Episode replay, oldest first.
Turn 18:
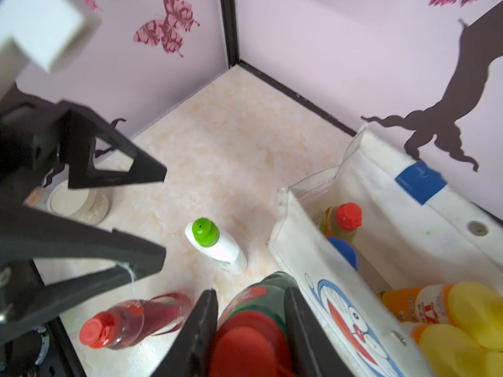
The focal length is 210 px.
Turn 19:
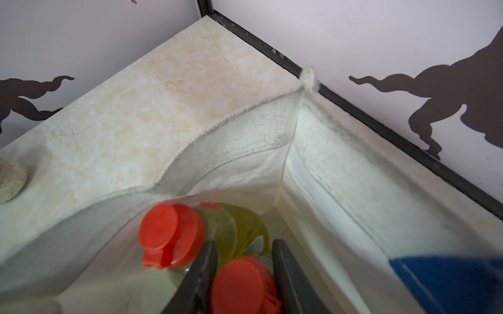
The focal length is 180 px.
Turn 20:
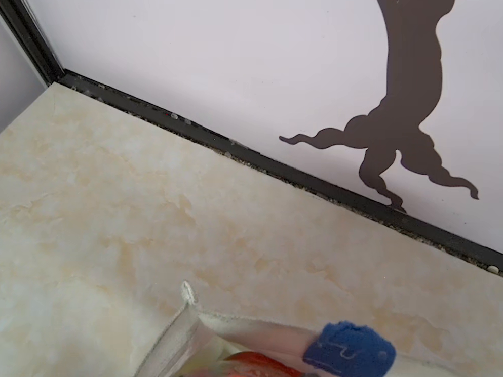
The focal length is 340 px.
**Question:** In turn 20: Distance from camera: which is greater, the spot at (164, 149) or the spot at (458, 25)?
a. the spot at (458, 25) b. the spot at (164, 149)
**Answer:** b.

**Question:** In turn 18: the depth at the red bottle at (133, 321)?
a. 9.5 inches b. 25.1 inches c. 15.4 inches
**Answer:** a.

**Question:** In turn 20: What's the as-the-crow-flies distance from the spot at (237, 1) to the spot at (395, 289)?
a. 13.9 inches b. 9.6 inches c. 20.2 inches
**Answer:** a.

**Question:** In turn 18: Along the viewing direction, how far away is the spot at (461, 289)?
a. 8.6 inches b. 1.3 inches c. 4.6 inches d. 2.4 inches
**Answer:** a.

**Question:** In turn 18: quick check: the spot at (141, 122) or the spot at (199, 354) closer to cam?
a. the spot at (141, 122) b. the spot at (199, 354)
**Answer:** b.

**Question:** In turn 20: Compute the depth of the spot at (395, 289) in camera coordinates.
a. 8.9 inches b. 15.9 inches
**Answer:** b.

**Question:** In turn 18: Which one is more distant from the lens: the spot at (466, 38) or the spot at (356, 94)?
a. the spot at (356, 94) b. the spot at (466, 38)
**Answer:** a.

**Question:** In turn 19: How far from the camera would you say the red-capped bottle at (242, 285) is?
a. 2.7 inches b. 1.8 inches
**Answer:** a.

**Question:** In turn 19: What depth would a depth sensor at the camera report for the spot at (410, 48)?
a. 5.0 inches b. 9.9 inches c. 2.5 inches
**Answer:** b.

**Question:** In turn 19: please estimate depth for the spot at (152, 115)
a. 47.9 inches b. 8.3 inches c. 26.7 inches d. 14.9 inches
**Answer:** d.

